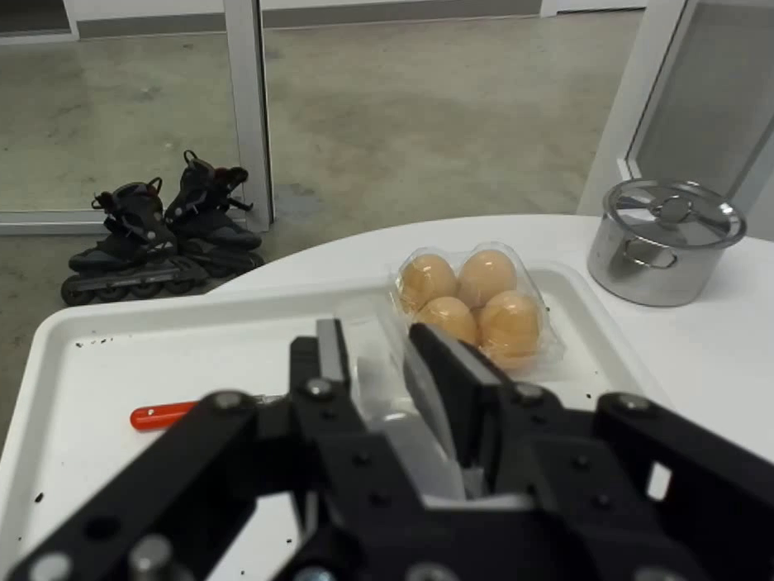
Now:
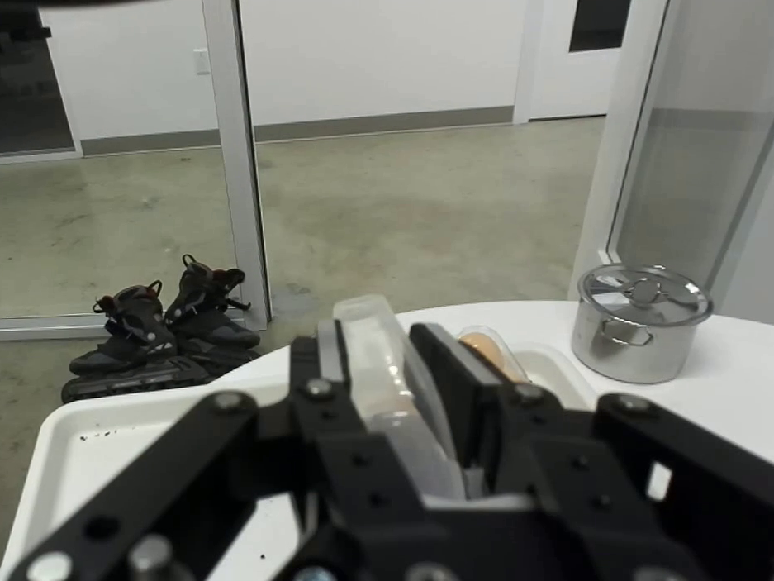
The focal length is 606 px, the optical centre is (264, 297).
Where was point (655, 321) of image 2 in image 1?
[681, 242]
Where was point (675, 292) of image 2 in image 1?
[706, 212]
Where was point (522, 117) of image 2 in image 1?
[550, 9]
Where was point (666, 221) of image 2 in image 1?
[694, 130]
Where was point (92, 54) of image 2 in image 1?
out of view
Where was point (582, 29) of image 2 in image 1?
out of view
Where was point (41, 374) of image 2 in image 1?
[41, 270]
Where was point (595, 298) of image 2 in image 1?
[619, 215]
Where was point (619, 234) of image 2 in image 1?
[641, 143]
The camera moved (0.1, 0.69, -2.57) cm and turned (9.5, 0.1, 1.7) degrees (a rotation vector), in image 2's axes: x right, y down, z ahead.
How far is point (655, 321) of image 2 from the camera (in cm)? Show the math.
Same point in image 1: (681, 242)
Lens distortion: small
Corrected for the turn = (681, 242) rotated by (-9.5, -0.1, -1.7) degrees = (678, 330)
Disparity in x = 678 - 655 = 23 px
Pixels from centre = 678 - 264 = 414 px
Depth = (focal length * move right - pixels from centre * move ahead) / disparity = (606 * 0.1 - 414 * (-2.57)) / 23 = (60.6 - (-1063.98)) / 23 = 1124.58 / 23 = 48.9 cm
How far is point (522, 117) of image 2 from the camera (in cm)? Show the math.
Same point in image 1: (550, 9)
Lens distortion: small
Corrected for the turn = (550, 9) rotated by (-9.5, -0.1, -1.7) degrees = (524, 117)
Disparity in x = 524 - 522 = 2 px, too small to triangulate
Depth ≈ 345.8 cm
